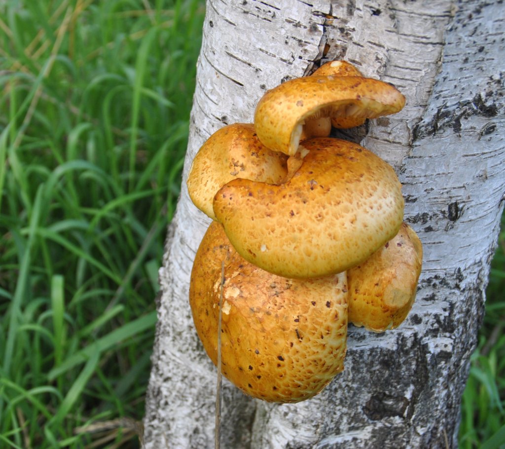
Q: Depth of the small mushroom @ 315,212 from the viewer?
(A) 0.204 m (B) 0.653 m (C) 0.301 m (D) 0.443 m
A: (D)
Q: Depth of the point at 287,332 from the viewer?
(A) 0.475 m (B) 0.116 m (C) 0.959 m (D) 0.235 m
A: (A)
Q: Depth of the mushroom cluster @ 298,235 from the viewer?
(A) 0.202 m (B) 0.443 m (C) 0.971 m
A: (B)
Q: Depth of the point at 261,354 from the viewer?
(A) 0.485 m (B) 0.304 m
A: (A)
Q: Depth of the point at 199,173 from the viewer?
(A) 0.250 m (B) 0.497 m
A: (B)
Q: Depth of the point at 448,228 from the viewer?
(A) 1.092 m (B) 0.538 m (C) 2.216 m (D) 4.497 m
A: (B)
